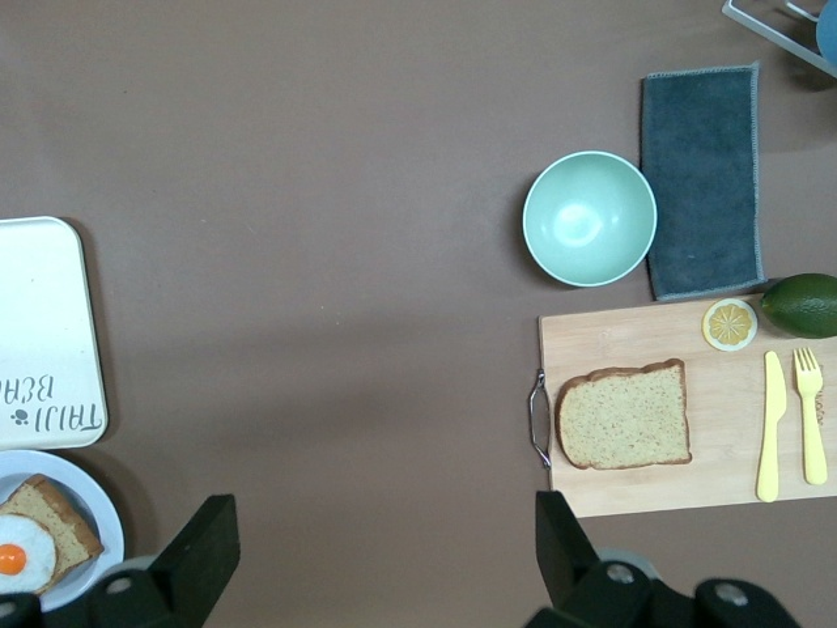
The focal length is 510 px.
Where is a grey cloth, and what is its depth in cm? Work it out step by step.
Pixel: (699, 166)
Opposite edges: (698, 70), (705, 295)
Apparent size = √((705 − 698)² + (295 − 70)²) = 225 px
True size ≈ 23.9 cm
Distance = focal length × true size ÷ apparent size = 510 × 23.9 ÷ 225 = 54.2 cm
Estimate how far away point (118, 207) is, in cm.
56.2
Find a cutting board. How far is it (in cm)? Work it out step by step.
Pixel: (637, 336)
Opposite edges: (684, 303), (701, 506)
Apparent size = √((701 − 684)² + (506 − 303)²) = 204 px
True size ≈ 23.7 cm
Distance = focal length × true size ÷ apparent size = 510 × 23.7 ÷ 204 = 59.2 cm
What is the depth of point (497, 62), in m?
0.536
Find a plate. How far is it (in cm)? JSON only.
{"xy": [42, 461], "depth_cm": 56.4}
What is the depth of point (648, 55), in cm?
53.2
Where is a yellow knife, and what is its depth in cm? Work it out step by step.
Pixel: (774, 378)
Opposite edges: (767, 501), (777, 356)
Apparent size = √((777 − 767)² + (501 − 356)²) = 145 px
True size ≈ 16.7 cm
Distance = focal length × true size ÷ apparent size = 510 × 16.7 ÷ 145 = 58.7 cm
